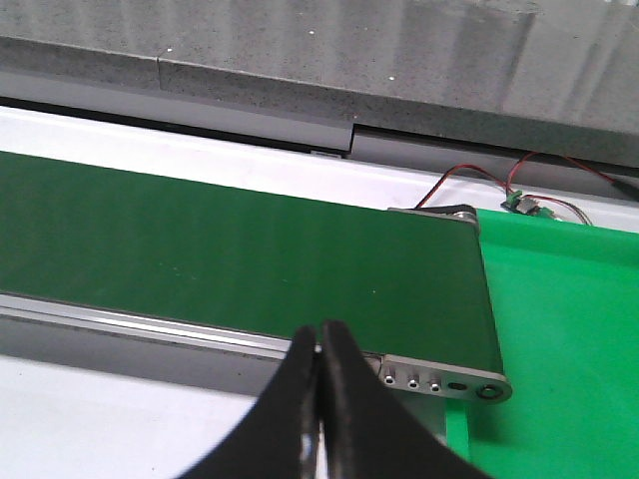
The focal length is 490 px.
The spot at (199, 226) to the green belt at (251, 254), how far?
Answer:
About 49 mm.
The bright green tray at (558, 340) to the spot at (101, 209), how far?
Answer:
About 375 mm.
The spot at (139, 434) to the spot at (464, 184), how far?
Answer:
About 403 mm.
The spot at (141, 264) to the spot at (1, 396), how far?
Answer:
About 123 mm.
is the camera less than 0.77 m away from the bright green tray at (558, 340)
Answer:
Yes
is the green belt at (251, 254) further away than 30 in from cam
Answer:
No
